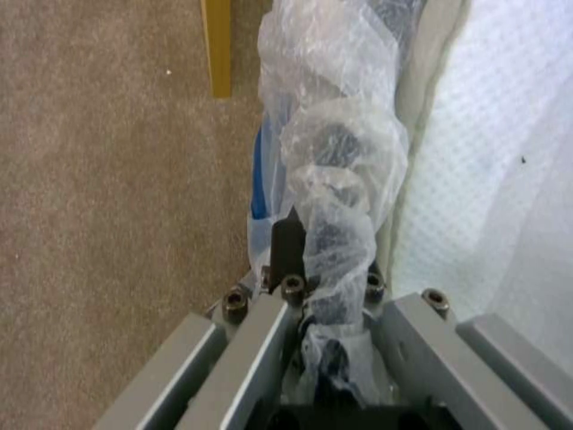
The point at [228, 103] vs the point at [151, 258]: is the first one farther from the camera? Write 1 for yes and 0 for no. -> 1
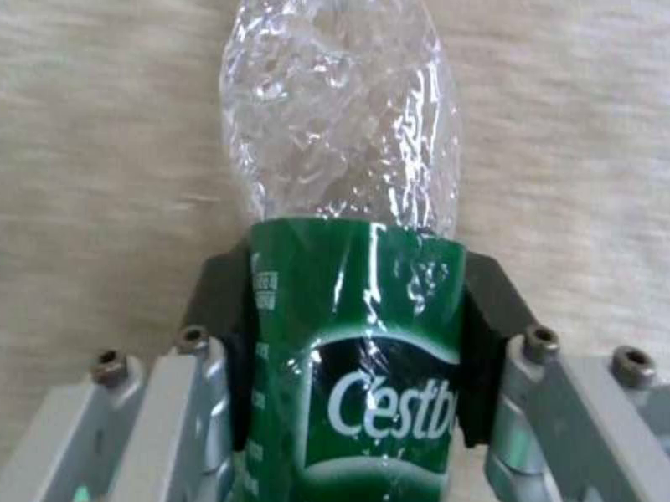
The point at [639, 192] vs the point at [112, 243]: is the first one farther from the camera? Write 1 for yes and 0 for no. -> 1
